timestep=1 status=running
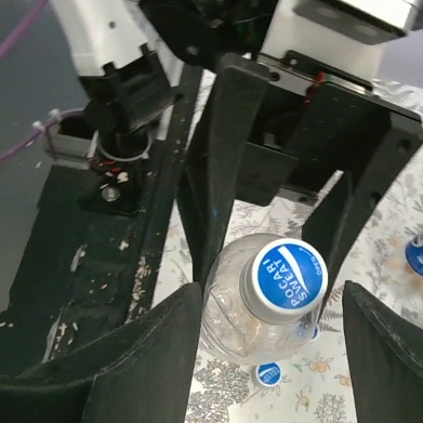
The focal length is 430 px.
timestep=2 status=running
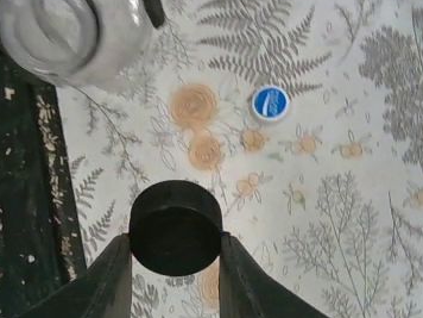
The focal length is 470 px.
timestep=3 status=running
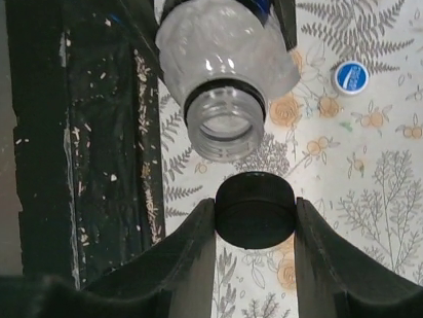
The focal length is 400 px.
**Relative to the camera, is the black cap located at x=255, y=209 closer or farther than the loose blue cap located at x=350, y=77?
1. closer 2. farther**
1. closer

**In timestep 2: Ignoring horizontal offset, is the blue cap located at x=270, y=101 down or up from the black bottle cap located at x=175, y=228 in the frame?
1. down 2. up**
2. up

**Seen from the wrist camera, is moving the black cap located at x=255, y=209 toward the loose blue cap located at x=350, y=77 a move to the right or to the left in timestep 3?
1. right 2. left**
1. right

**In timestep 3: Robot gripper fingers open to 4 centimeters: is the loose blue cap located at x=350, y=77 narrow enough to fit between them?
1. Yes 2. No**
1. Yes

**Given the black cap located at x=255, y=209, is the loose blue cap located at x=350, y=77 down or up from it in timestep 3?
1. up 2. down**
1. up

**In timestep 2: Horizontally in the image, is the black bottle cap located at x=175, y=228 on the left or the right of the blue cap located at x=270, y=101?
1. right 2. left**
2. left

